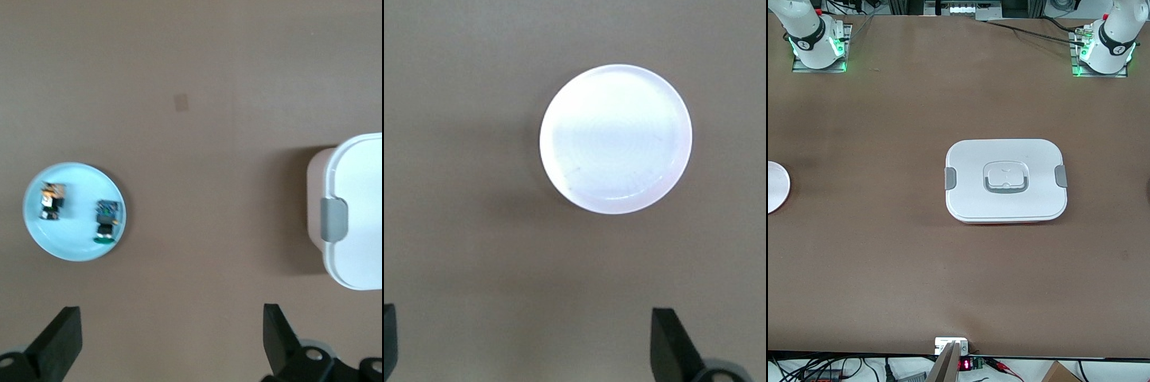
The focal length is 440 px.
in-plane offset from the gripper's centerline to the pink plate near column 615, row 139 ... Right 9cm and up 4cm.
